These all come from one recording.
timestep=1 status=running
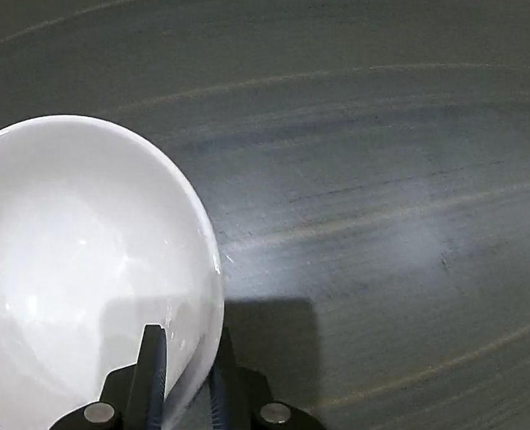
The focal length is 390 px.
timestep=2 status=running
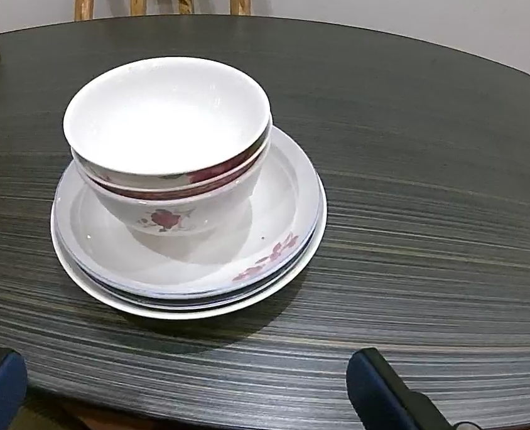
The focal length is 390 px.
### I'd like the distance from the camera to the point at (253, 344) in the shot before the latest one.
15.6 cm

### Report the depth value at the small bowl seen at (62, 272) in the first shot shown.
13.9 cm

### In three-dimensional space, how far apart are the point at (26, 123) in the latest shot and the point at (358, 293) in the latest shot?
37.3 cm

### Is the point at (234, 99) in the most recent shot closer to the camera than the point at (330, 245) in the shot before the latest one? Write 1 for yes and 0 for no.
0

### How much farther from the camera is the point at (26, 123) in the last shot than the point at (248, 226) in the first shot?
19.0 cm

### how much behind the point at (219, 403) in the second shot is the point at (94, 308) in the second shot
3.0 cm

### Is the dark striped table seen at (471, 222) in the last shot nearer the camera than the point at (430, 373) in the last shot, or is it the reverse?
The point at (430, 373) in the last shot

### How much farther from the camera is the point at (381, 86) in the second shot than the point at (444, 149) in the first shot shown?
26.2 cm

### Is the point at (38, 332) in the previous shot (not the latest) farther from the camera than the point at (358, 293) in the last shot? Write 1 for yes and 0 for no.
0

